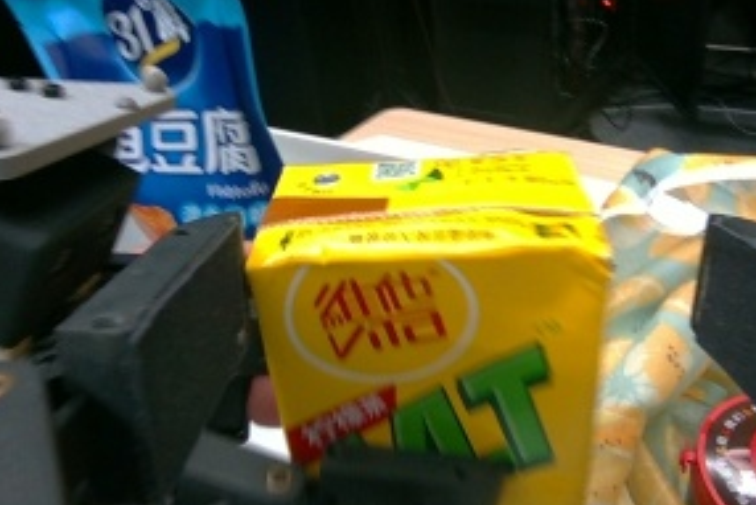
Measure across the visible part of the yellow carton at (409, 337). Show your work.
True size ≈ 5.3 cm
Edges: (265, 337), (598, 337)
Apparent size = 598 − 265 = 333 px
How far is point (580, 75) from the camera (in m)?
1.944
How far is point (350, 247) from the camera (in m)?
0.084
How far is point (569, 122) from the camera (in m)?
1.787
